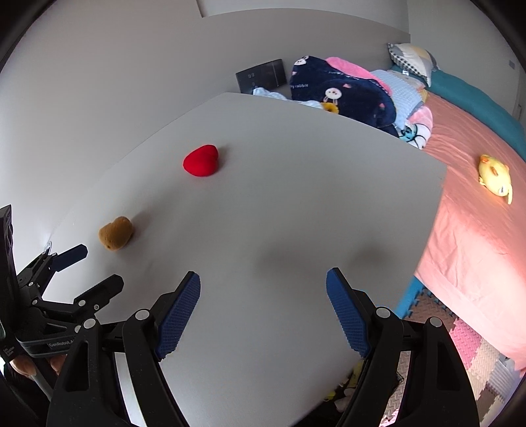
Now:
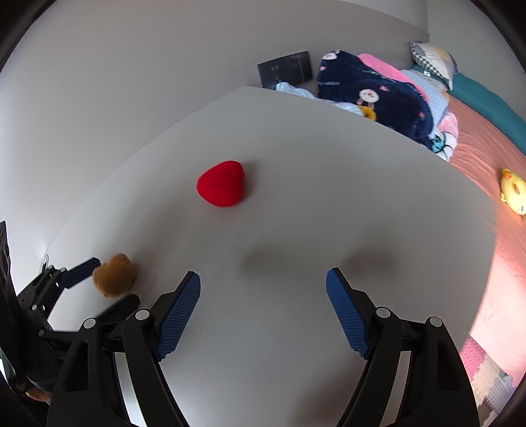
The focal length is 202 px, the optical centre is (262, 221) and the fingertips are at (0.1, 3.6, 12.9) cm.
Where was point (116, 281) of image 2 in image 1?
[118, 234]
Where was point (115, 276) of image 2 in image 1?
[118, 229]
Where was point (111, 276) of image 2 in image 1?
[115, 230]
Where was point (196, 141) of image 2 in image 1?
[184, 136]
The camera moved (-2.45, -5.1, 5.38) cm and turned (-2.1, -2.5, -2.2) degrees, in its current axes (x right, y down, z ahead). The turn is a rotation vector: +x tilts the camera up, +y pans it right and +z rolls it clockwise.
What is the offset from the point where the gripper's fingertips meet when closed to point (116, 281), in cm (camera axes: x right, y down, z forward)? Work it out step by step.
Same point in image 1: (118, 234)
Lens distortion: too large to triangulate
Estimated depth ≈ 13.6 cm
Right of the camera ≈ -12.8 cm
Down from the camera ≈ 5.3 cm
Offset = (right, down, depth) − fingertips = (-12.8, 5.3, 13.6) − (0.1, 3.6, 12.9) = (-12.9, 1.7, 0.7) cm
Between the fingers? no
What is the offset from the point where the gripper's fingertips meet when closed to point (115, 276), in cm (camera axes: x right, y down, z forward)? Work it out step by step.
Same point in image 1: (118, 229)
Lens distortion: too large to triangulate
Estimated depth ≈ 13.7 cm
Right of the camera ≈ -12.8 cm
Down from the camera ≈ 4.8 cm
Offset = (right, down, depth) − fingertips = (-12.8, 4.8, 13.7) − (0.1, 3.6, 12.9) = (-12.9, 1.2, 0.8) cm
Between the fingers? no
